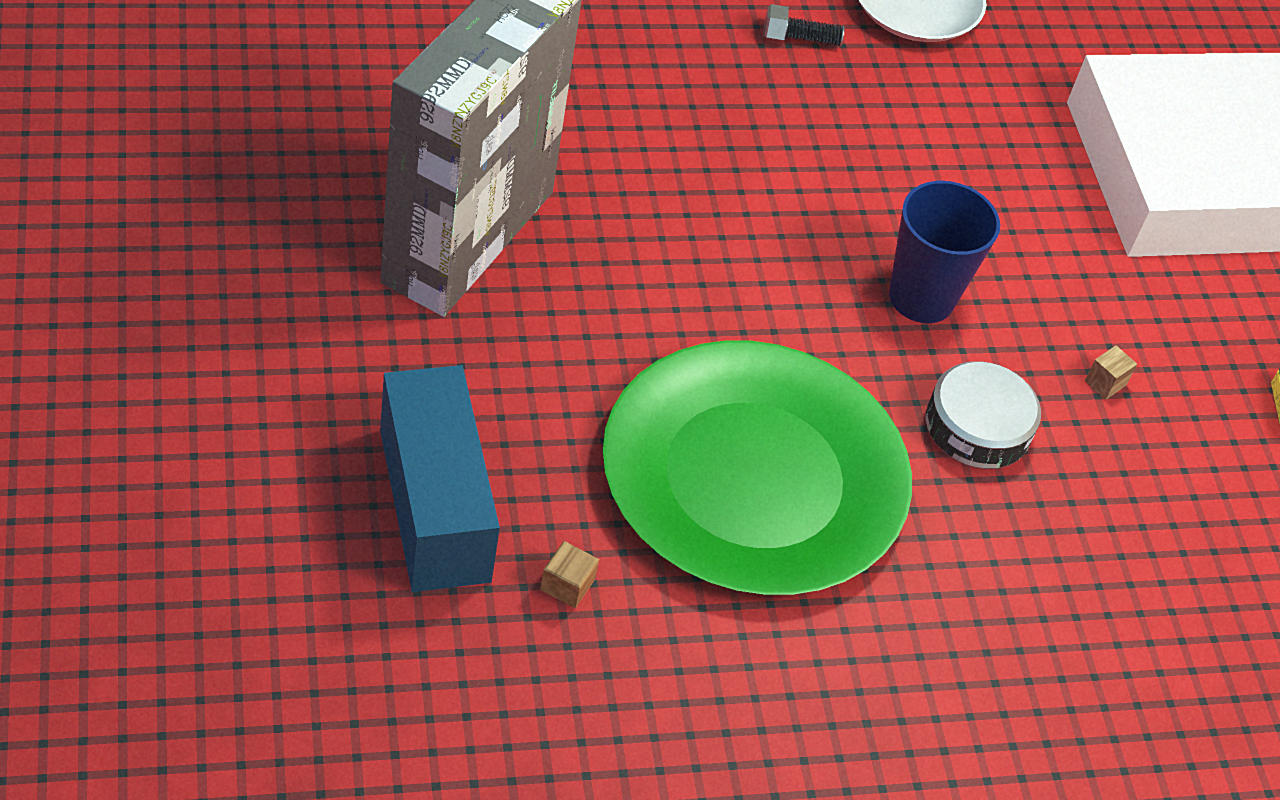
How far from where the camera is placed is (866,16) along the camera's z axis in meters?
1.946

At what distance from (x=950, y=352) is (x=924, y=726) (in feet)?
1.146

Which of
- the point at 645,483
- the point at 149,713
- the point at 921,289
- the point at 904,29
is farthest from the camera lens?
the point at 904,29

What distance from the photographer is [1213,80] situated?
1.866 m

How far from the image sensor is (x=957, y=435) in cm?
161.7

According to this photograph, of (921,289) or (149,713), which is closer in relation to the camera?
(149,713)

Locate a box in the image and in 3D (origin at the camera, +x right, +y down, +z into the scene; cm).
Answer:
(474, 143), at (-12.0, -18.6, 153.2)

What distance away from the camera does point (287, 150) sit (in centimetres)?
174.5

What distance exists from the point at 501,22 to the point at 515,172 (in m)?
0.137

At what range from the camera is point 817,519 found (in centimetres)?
158.3

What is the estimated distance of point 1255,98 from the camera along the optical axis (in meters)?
1.859

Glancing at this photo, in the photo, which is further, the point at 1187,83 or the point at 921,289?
the point at 1187,83

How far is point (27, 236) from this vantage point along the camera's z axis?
165.2 centimetres

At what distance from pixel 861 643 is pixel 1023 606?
0.433 feet

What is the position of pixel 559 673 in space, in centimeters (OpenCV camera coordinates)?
(-5.6, 19.1, 147.7)

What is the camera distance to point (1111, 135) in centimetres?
182.1

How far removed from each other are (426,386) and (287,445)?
4.76 inches

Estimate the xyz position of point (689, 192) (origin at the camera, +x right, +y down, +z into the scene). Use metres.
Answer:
(0.042, -0.174, 1.778)

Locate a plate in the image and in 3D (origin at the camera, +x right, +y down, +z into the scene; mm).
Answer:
[757,467], at (89, 51, 1605)
